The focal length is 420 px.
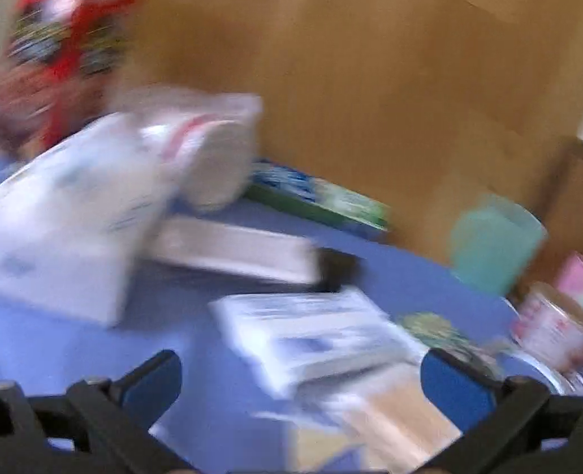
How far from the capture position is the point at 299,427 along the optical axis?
0.174m

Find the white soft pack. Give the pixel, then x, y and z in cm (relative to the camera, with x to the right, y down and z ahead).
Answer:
(59, 235), at (-10.0, -0.1, 15.9)

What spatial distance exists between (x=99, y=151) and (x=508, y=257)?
41.1cm

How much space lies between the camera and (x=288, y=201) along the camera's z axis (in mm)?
416

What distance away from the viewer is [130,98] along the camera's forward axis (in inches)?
14.39

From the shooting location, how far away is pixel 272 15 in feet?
1.373

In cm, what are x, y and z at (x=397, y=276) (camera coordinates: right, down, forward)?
(9.7, 3.6, 37.4)

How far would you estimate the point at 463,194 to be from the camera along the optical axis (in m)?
0.497

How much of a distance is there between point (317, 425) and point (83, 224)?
0.140 m

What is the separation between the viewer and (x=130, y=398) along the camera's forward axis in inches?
3.72

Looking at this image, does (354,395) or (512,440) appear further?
(354,395)

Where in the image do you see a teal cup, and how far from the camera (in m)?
(495, 244), 0.418 m

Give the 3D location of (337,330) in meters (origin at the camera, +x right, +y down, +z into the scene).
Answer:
(0.025, 0.051, 0.224)

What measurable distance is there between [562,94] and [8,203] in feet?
1.881

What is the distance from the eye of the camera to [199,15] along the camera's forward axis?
417 millimetres

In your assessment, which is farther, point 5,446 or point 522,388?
point 522,388

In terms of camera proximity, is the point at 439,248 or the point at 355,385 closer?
the point at 355,385

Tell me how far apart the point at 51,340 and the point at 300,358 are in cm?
11.7

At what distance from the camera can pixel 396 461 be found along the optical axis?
0.170m

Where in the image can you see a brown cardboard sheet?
(353, 36)
